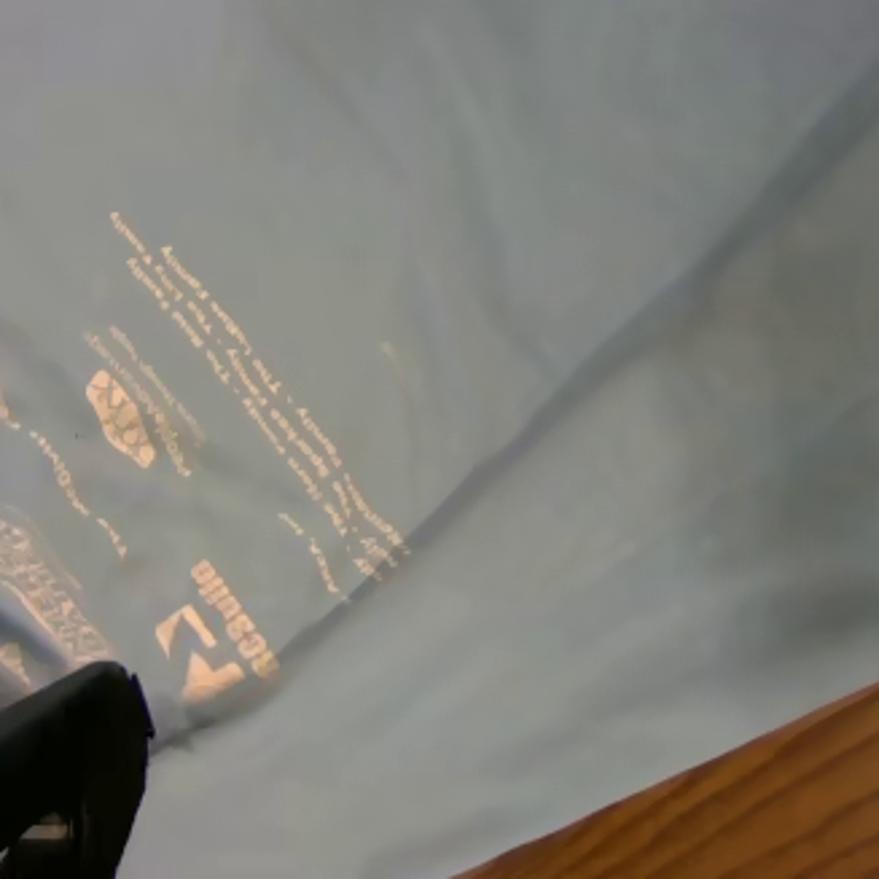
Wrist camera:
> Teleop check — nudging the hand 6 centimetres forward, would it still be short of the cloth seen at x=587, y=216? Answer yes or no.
Yes.
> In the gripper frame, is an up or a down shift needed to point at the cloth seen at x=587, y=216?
Up.
